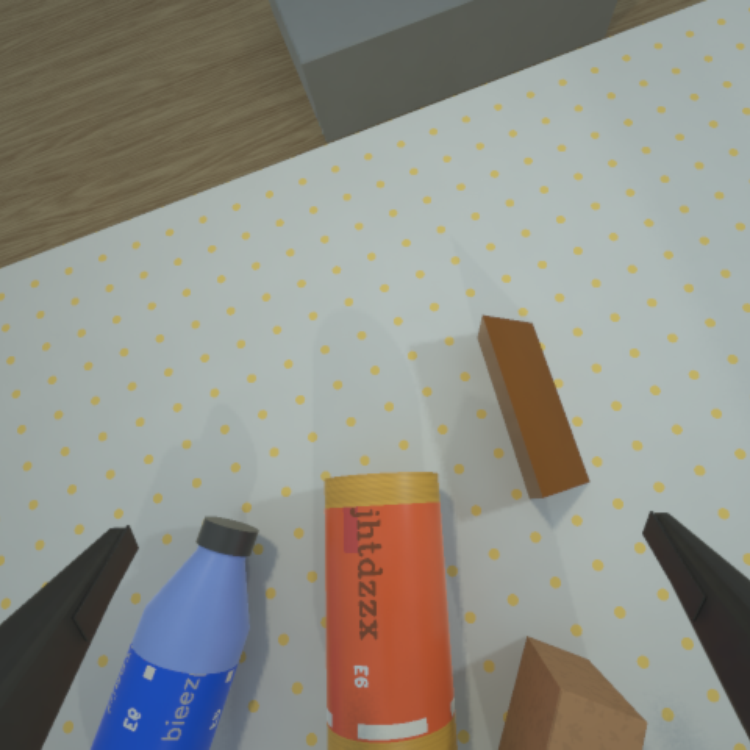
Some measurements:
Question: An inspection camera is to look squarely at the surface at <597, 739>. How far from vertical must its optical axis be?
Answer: 0 degrees

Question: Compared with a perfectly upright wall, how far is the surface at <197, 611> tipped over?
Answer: 60 degrees

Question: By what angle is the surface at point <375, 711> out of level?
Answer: 5 degrees

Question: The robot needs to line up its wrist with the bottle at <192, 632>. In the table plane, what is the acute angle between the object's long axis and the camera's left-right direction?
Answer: 73 degrees

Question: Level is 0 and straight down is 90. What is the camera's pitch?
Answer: 73 degrees

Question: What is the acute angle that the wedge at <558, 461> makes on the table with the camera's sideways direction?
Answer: 76 degrees

